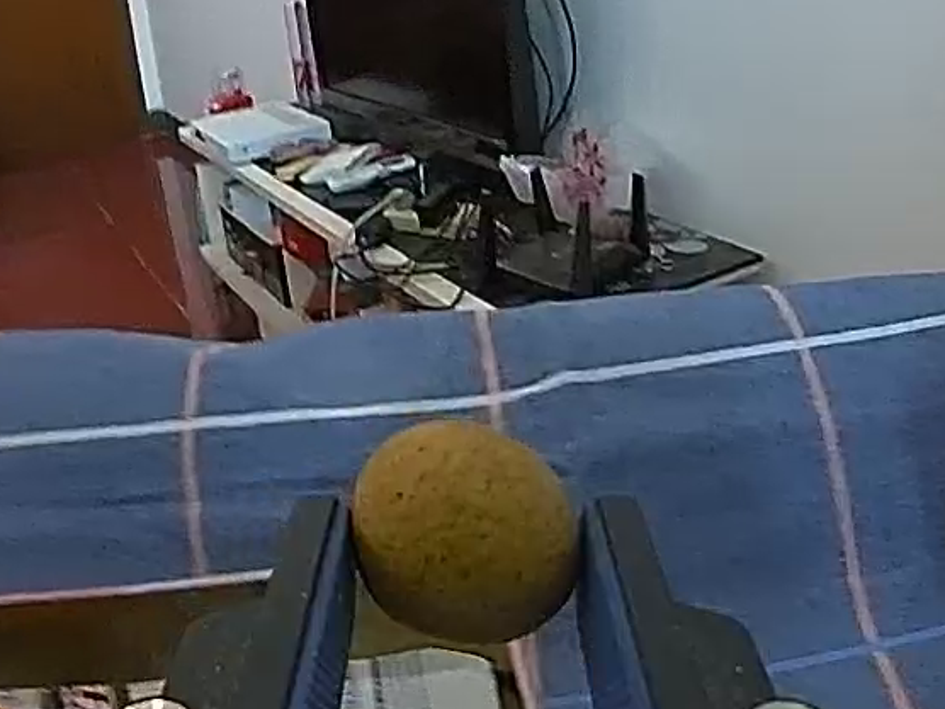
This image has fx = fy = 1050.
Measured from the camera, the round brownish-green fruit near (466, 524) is 11.0 centimetres away.
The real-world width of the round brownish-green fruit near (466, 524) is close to 2.4 centimetres.
